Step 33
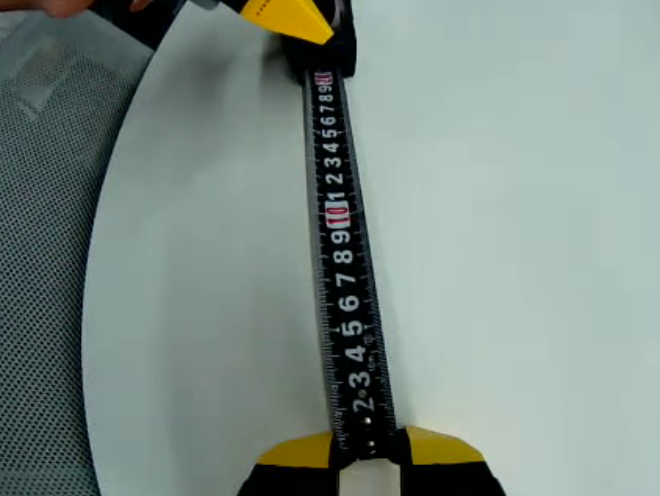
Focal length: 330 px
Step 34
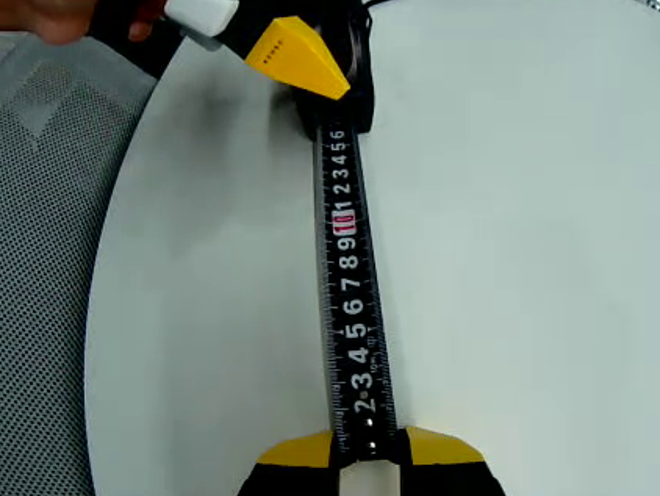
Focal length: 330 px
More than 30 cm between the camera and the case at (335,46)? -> no
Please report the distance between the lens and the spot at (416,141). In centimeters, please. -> 17.9 cm
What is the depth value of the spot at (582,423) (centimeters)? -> 9.9 cm
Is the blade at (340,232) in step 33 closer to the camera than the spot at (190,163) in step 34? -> yes
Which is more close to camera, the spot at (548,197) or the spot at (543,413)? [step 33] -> the spot at (543,413)
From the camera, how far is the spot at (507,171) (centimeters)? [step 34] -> 16.1 cm
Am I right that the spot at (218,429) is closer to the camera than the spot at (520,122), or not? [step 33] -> yes
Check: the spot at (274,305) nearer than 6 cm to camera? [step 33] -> no
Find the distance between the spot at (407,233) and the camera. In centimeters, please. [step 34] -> 15.5 cm
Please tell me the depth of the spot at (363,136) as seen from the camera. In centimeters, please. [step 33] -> 17.3 cm
